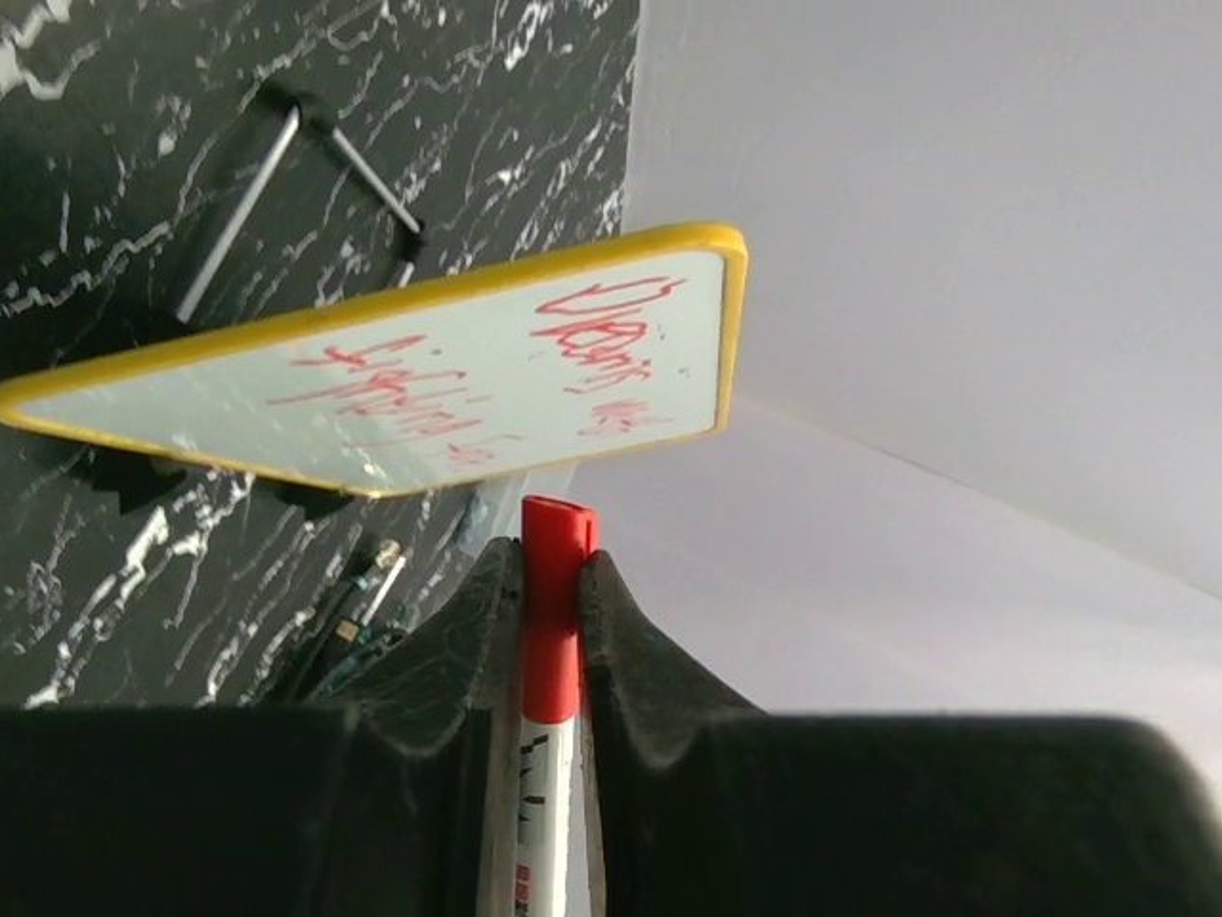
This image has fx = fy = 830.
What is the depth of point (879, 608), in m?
0.912
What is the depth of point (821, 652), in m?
0.893
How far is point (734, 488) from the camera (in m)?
0.975
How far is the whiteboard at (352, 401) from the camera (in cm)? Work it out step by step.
Actual span: about 21.0 cm
Edges: (131, 449), (737, 319)
Span in the image = sqrt((737 - 131)^2 + (449 - 319)^2) = 620 px
Depth = focal length * actual span / span in the image = 830 * 21.0 / 620 = 28.1 cm
